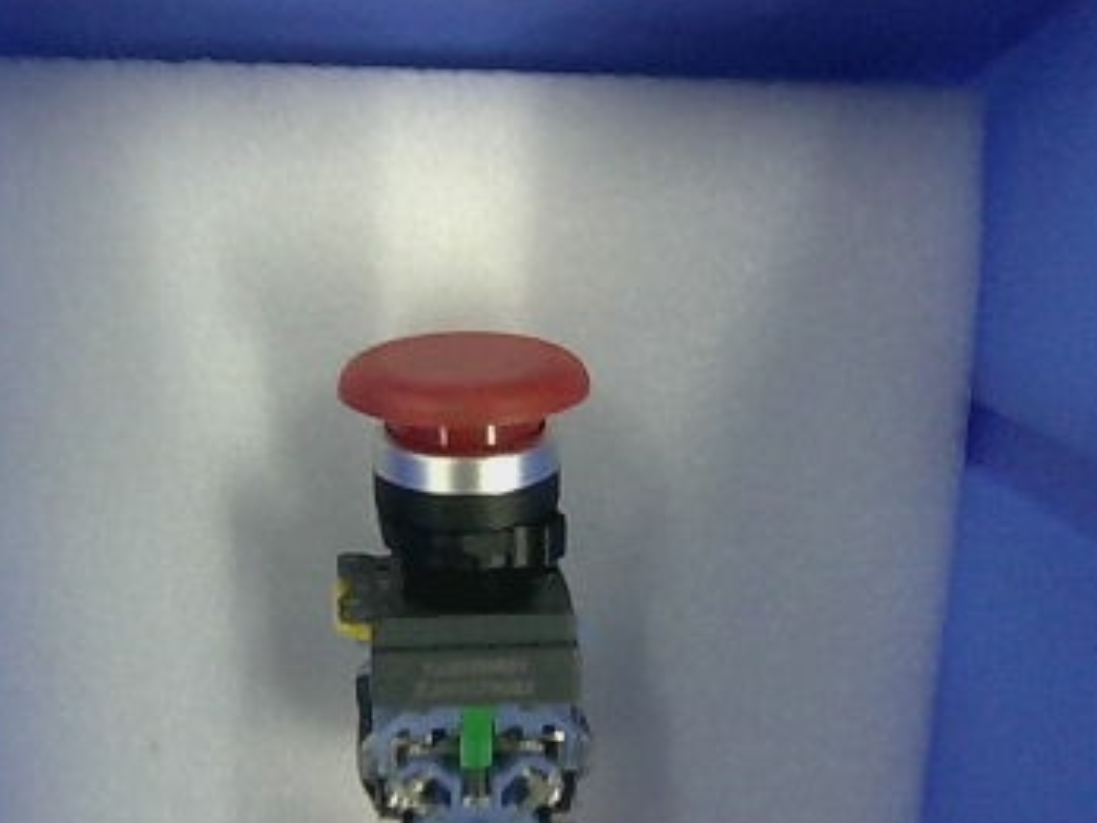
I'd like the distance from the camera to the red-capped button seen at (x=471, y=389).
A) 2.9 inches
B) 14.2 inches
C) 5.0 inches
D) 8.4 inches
D
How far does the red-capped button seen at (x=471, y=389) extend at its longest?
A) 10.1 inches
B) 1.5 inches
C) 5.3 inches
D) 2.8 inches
B
